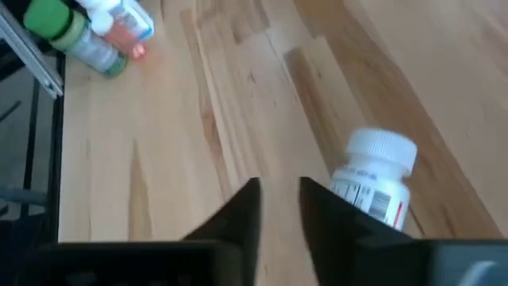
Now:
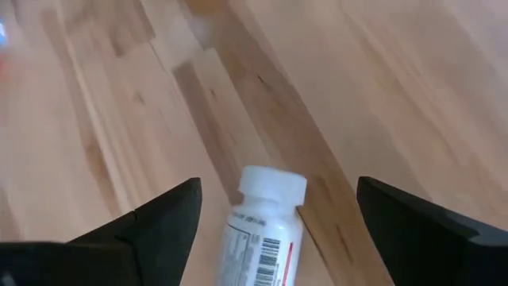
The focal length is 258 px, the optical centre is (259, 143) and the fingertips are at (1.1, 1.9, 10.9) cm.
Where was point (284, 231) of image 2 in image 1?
[394, 189]
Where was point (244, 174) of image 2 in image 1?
[354, 137]
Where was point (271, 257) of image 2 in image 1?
[380, 209]
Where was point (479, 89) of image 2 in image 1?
out of view
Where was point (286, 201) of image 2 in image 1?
[398, 162]
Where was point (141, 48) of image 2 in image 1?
[257, 37]
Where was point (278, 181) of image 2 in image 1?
[391, 143]
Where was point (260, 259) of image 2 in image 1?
[369, 210]
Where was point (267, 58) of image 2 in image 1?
[375, 45]
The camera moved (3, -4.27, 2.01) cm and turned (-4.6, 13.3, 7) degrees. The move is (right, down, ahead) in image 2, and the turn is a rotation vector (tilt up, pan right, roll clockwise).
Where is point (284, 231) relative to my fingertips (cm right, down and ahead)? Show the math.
In image 1: (394, 189)
Lens distortion: small
With the camera's turn undone = (394, 189) rotated by (4.6, -13.3, -7) degrees = (327, 153)
Shift in y = 153 − 231 = -78 px
Pixels from centre = 153 − 143 = 10 px
Depth = (focal length × move down − pixels from centre × move ahead) / shift = (258 × (-4.27) − 10 × 2.01) / (-78) = (-1101.66 − 20.1) / (-78) = -1121.76 / (-78) = 14.4 cm
Right of the camera = (x − centre x) × depth / focal length = (284 − 259) × 14.4 / 258 = 1.4 cm
Down from the camera = (y − centre y) × depth / focal length = (231 − 143) × 14.4 / 258 = 4.9 cm
From the fingertips = (right, down, depth) − fingertips = (1.4, 4.9, 14.4) − (1.1, 1.9, 10.9) = (0.3, 3.0, 3.5) cm
Would closing now pinch that exact spot? no
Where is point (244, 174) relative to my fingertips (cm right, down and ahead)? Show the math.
In image 1: (354, 137)
Lens distortion: small
With the camera's turn undone = (354, 137) rotated by (4.6, -13.3, -7) degrees = (288, 110)
Shift in y = 110 − 174 = -64 px
Pixels from centre = 110 − 143 = -33 px
Depth = (focal length × move down − pixels from centre × move ahead) / shift = (258 × (-4.27) − (-33) × 2.01) / (-64) = (-1101.66 − (-66.33)) / (-64) = -1035.33 / (-64) = 16.2 cm
Right of the camera = (x − centre x) × depth / focal length = (244 − 259) × 16.2 / 258 = -0.9 cm
Down from the camera = (y − centre y) × depth / focal length = (174 − 143) × 16.2 / 258 = 1.9 cm
From the fingertips = (right, down, depth) − fingertips = (-0.9, 1.9, 16.2) − (1.1, 1.9, 10.9) = (-2.0, 0.0, 5.3) cm
Would closing now pinch that exact spot? no
